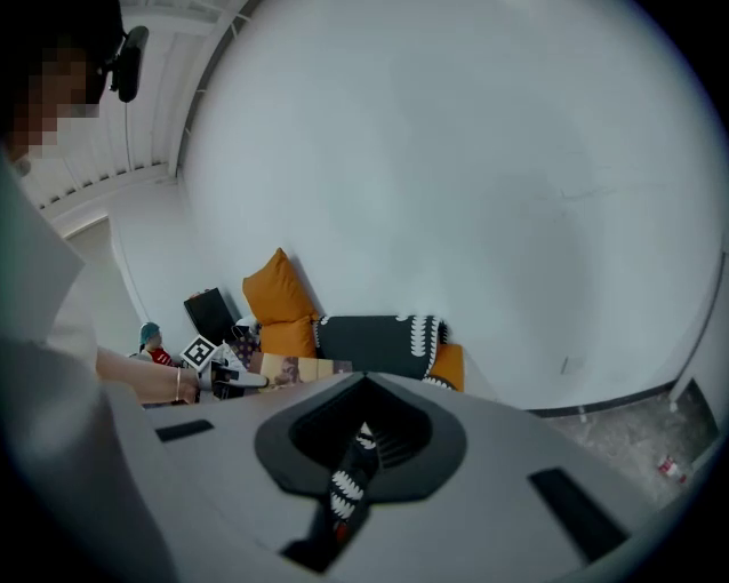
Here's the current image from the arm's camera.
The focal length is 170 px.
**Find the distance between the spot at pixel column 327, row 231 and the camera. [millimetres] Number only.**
625

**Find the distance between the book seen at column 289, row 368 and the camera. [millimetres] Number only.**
352

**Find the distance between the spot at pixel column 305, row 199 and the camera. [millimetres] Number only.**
603

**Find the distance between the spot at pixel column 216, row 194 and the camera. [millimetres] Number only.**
959

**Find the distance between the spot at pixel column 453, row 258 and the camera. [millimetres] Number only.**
454

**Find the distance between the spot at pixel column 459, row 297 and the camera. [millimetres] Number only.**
493

